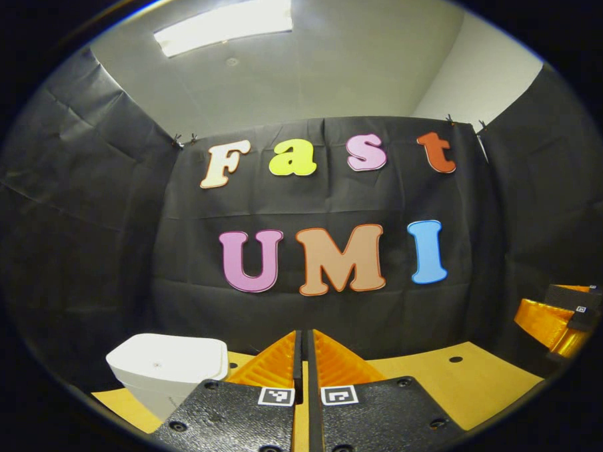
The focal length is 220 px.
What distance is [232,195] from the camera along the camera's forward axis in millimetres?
967

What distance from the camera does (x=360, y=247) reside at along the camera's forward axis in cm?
79.6

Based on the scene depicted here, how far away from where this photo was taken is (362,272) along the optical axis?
77.8 centimetres

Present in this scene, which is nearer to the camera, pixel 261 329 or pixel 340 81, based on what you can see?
pixel 261 329

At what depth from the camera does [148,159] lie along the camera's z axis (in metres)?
0.818

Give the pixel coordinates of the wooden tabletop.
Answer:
(457, 385)

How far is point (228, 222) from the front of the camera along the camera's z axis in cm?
93.7

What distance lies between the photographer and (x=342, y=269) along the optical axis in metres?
0.798

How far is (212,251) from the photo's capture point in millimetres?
906

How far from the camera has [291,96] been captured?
1668 mm

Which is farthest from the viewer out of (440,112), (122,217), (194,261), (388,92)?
(388,92)

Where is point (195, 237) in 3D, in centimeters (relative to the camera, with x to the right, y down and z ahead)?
(-51.2, 6.5, 92.9)

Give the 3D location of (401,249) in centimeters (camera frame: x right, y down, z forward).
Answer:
(39.1, 10.6, 75.6)

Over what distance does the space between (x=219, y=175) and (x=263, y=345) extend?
37.46 inches

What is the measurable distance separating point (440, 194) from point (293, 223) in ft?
2.155

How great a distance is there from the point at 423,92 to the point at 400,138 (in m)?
1.285

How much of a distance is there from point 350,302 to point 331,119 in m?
1.007

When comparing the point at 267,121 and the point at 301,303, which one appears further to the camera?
the point at 267,121
